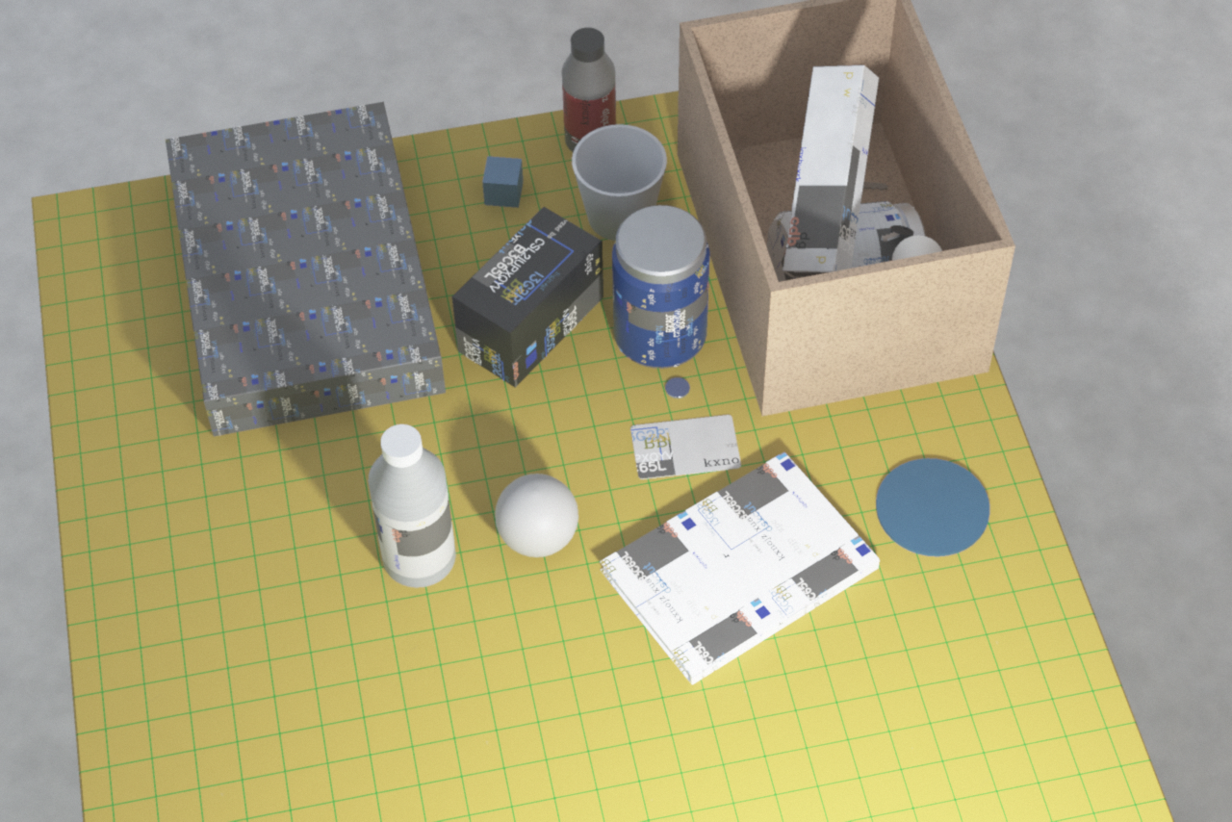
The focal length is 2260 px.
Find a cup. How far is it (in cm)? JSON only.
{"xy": [618, 174], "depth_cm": 202.7}
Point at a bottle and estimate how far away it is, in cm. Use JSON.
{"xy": [587, 87], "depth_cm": 199.5}
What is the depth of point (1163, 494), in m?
2.68
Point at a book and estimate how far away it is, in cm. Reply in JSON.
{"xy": [738, 567], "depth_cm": 180.1}
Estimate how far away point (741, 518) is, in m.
1.83
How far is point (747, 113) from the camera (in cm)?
203.3
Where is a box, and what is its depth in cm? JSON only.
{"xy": [301, 269], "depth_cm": 193.1}
